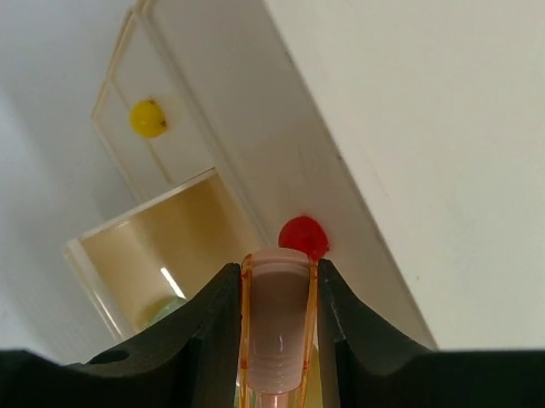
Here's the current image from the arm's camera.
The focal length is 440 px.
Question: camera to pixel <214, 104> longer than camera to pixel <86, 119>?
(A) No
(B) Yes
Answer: A

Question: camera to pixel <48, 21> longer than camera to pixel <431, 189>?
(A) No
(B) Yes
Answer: B

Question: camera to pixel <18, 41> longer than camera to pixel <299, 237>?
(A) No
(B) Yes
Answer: B

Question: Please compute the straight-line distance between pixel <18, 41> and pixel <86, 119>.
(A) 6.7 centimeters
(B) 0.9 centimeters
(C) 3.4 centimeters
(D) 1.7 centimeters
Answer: A

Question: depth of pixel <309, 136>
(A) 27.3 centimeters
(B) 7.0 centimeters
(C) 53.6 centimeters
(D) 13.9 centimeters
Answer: D

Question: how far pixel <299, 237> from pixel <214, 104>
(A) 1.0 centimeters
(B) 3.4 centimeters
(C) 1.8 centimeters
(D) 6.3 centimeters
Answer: D

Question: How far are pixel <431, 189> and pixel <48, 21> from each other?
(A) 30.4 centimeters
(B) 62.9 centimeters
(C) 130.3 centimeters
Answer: A

